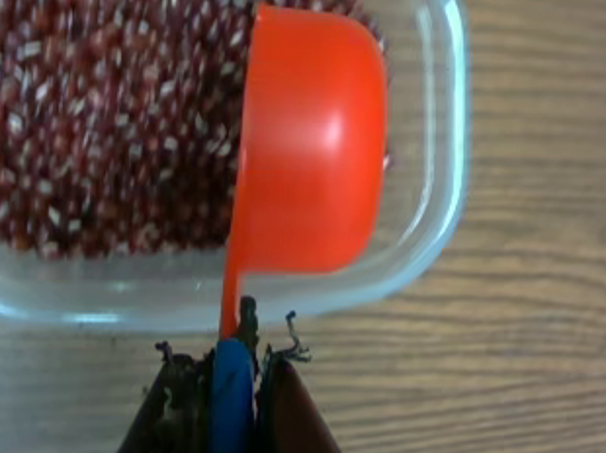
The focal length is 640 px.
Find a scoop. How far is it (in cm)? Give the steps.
Location: (317, 96)
Edges: (239, 171), (379, 187)
Size in pixels = sqrt((379 - 239)**2 + (187 - 171)**2) = 141 px
Real size ~ 2.8 cm
Depth = focal length * real size / size in pixels = 640 * 2.8 / 141 = 12.7 cm
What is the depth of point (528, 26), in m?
0.29
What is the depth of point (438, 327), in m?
0.27
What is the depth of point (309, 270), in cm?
13.2
